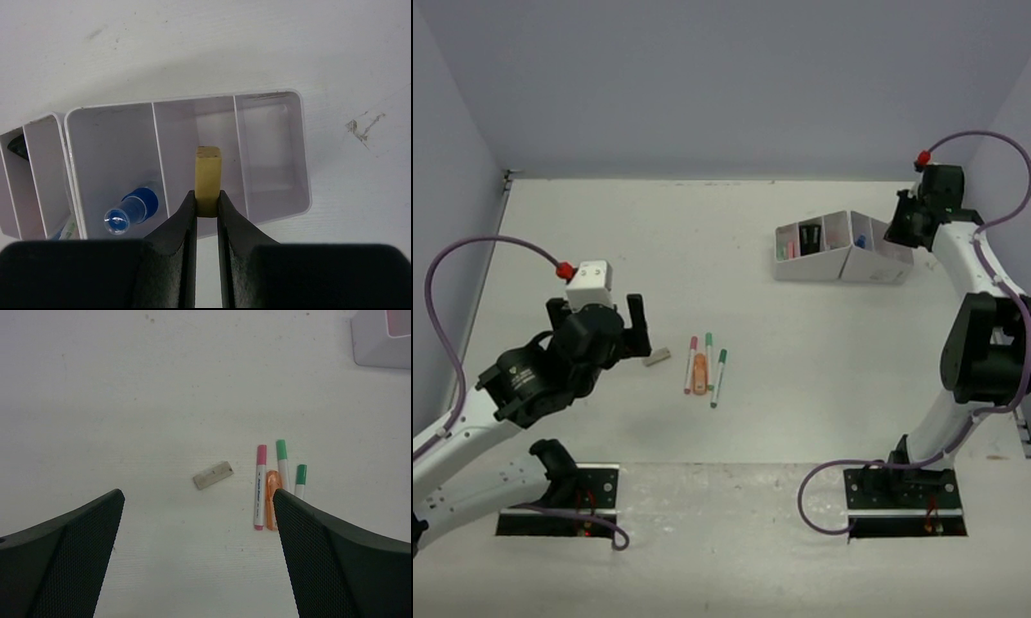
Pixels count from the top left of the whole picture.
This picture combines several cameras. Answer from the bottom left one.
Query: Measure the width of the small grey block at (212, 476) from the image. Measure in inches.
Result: 0.9
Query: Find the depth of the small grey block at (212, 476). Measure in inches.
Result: 13.8
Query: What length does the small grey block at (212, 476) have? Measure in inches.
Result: 2.2
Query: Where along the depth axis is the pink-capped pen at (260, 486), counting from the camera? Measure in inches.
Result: 14.1
